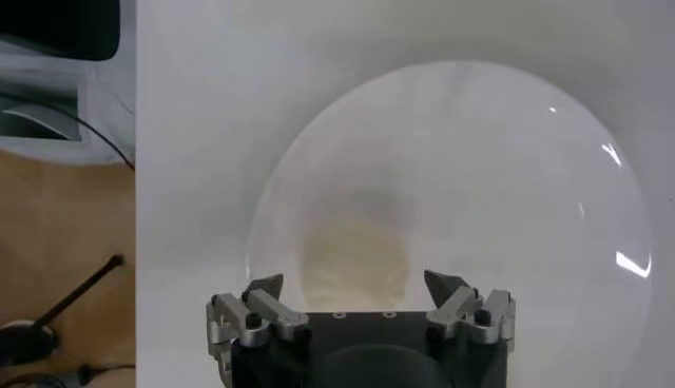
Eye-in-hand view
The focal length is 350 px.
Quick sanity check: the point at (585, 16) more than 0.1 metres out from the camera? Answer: Yes.
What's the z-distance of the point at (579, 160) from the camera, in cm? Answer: 26.7 centimetres.
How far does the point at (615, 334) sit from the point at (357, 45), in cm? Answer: 31.7 centimetres.
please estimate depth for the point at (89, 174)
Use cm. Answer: 94.1 centimetres.
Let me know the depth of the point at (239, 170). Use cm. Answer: 26.2 centimetres.
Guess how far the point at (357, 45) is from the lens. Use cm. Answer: 26.4 centimetres.
